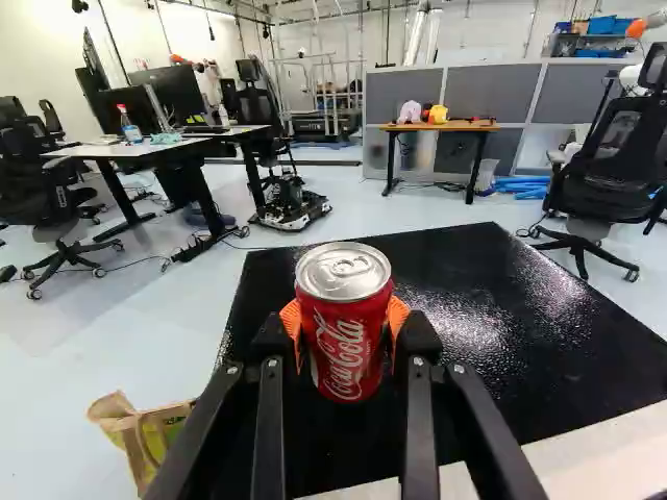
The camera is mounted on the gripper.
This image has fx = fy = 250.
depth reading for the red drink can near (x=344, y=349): 15 cm
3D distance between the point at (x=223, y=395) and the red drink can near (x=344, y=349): 7 cm
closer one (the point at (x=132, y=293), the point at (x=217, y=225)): the point at (x=132, y=293)
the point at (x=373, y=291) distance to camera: 13 cm
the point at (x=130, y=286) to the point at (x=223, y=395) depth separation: 154 cm
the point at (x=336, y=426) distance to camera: 21 cm
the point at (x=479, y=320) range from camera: 29 cm
